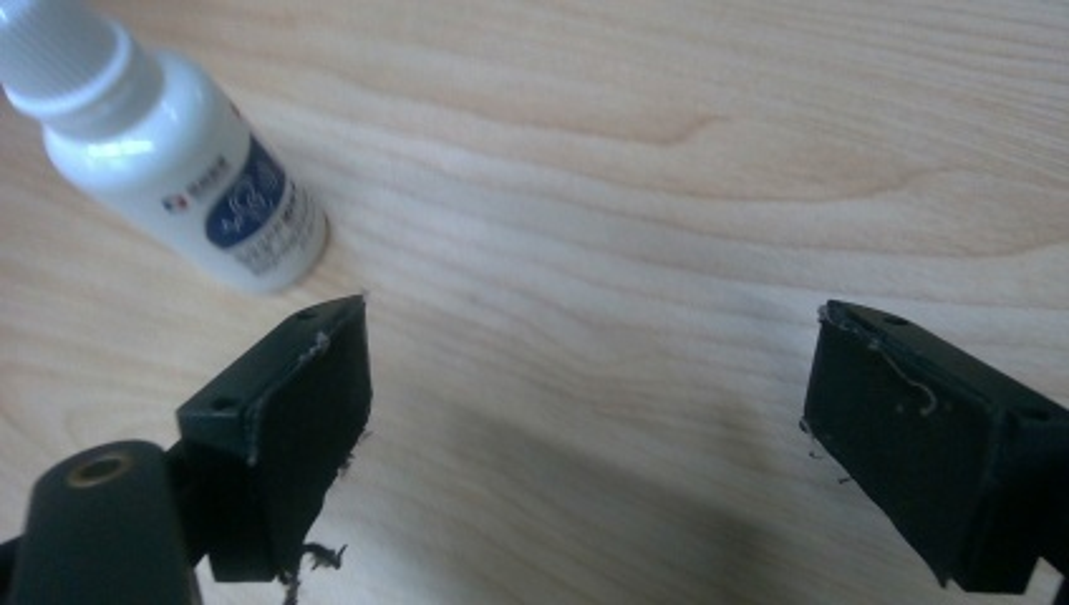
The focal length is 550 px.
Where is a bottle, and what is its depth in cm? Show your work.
Pixel: (185, 157)
Edges: (108, 207), (199, 68)
Size in pixels = √((199 - 108)² + (207 - 68)²) = 166 px
Actual size ≈ 3.0 cm
Depth = focal length · actual size / size in pixels = 550 · 3.0 / 166 = 9.9 cm
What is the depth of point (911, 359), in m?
0.073
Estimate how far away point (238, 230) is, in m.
0.113
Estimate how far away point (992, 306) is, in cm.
12.0
